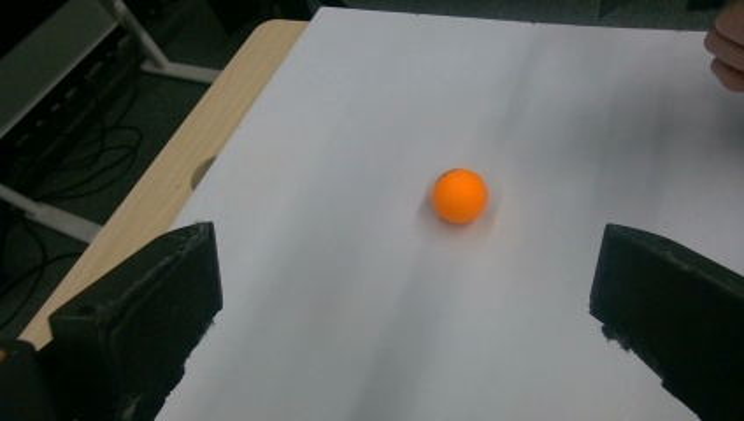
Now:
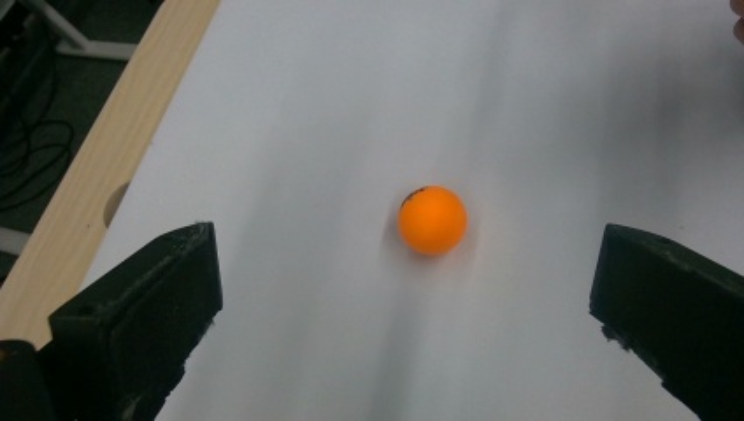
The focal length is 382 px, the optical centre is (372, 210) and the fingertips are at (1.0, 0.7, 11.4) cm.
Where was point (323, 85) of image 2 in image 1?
[381, 94]
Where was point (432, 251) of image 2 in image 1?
[458, 221]
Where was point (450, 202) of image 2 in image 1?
[475, 182]
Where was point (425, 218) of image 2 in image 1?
[454, 194]
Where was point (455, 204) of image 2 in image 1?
[479, 184]
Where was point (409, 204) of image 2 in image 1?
[442, 181]
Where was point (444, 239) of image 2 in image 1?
[468, 212]
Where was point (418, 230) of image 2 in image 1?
[447, 203]
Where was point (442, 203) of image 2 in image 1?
[469, 183]
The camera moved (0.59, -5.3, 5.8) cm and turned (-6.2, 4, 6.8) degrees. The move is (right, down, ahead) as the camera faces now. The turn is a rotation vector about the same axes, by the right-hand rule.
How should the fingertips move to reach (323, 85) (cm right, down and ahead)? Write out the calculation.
Match in image 1: (381, 94)
Lens distortion: small
Without the rotation = (381, 94) rotated by (6.2, -4, -6.8) degrees = (337, 48)
Shift in y = 48 - 85 = -37 px
Pixels from centre = 48 - 210 = -162 px
Depth = (focal length * move down - pixels from centre * move ahead) / shift = (382 * (-5.3) - (-162) * 5.8) / (-37) = (-2024.6 - (-939.6)) / (-37) = -1085 / (-37) = 29.3 cm
Right of the camera = (x - centre x) * depth / focal length = (323 - 372) * 29.3 / 382 = -3.8 cm
Down from the camera = (y - centre y) * depth / focal length = (85 - 210) * 29.3 / 382 = -9.6 cm
Offset = (right, down, depth) - fingertips = (-3.8, -9.6, 29.3) - (1.0, 0.7, 11.4) = (-4.8, -10.3, 17.9) cm
Would the fingertips close on that exact spot? no
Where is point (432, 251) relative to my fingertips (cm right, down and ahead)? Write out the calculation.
Match in image 1: (458, 221)
Lens distortion: small
Without the rotation = (458, 221) rotated by (6.2, -4, -6.8) degrees = (429, 171)
Shift in y = 171 - 251 = -80 px
Pixels from centre = 171 - 210 = -39 px
Depth = (focal length * move down - pixels from centre * move ahead) / shift = (382 * (-5.3) - (-39) * 5.8) / (-80) = (-2024.6 - (-226.2)) / (-80) = -1798.4 / (-80) = 22.5 cm
Right of the camera = (x - centre x) * depth / focal length = (432 - 372) * 22.5 / 382 = 3.5 cm
Down from the camera = (y - centre y) * depth / focal length = (251 - 210) * 22.5 / 382 = 2.4 cm
Offset = (right, down, depth) - fingertips = (3.5, 2.4, 22.5) - (1.0, 0.7, 11.4) = (2.5, 1.7, 11.1) cm
Would the fingertips close on that exact spot? no
